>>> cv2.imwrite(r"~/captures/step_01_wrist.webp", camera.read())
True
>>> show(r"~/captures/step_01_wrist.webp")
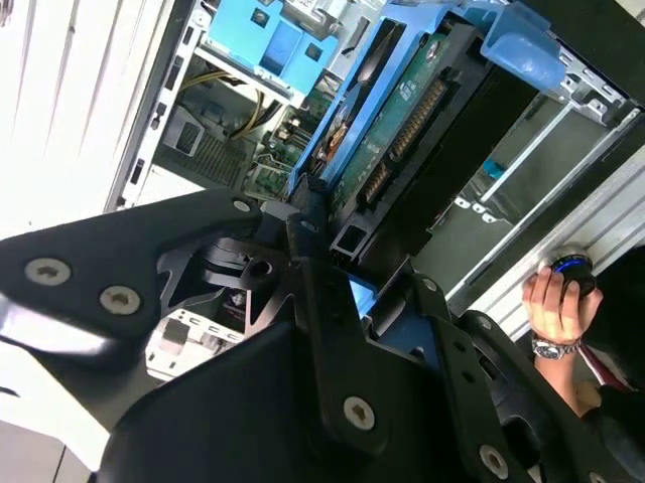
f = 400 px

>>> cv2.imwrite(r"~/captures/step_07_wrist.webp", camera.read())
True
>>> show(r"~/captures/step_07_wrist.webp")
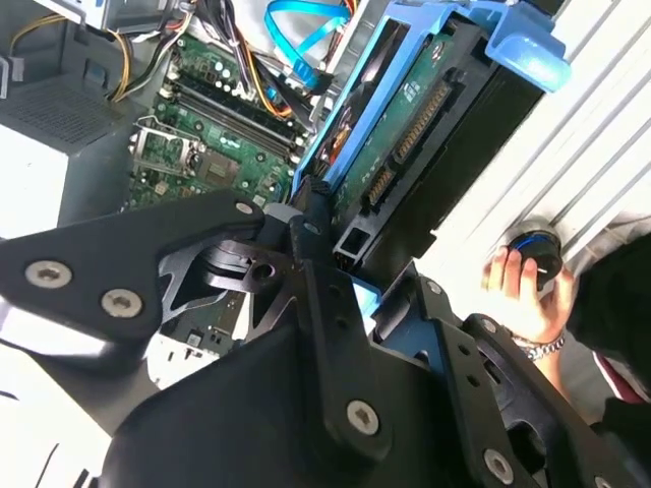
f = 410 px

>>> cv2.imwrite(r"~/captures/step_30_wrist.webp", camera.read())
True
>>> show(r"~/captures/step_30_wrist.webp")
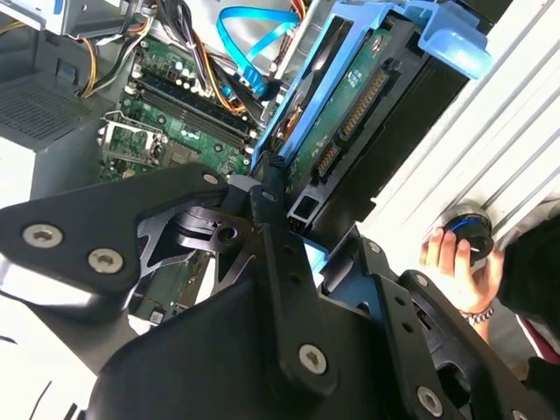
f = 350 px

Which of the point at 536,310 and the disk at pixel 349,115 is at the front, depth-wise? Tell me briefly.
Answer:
Closer: the disk at pixel 349,115
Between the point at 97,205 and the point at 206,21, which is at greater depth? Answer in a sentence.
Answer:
It's the point at 206,21.
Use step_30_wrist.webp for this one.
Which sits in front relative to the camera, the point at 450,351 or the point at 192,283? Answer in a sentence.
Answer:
The point at 450,351 is nearer the lens.
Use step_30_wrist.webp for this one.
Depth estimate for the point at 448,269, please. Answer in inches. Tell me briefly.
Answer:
Close to 17.8 inches.
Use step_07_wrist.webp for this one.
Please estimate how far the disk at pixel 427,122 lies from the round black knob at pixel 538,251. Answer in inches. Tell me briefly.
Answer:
About 16.7 inches apart.
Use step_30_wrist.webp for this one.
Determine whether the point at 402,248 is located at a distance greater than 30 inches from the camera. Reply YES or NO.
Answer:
NO.
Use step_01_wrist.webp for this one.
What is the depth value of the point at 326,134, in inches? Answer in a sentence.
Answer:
That's 7.7 inches.
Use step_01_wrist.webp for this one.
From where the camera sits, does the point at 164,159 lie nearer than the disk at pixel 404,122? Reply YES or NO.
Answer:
NO.
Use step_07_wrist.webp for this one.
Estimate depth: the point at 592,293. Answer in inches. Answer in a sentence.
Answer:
It's roughly 29.8 inches from the lens.
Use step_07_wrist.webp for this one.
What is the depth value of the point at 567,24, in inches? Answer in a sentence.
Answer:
It's about 15.2 inches away.
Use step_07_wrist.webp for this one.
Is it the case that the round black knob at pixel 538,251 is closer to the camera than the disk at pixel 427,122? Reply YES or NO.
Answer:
NO.
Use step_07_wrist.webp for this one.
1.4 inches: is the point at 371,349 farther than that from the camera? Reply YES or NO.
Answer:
YES.
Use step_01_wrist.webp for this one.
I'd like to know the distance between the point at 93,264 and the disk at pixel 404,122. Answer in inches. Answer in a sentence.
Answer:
It's about 3.3 inches.
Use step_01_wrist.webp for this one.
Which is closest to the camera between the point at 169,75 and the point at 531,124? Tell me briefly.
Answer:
Should be the point at 169,75.
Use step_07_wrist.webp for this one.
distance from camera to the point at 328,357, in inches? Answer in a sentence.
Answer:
It's about 2.8 inches away.
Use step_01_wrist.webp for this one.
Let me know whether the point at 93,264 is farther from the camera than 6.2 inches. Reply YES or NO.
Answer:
NO.
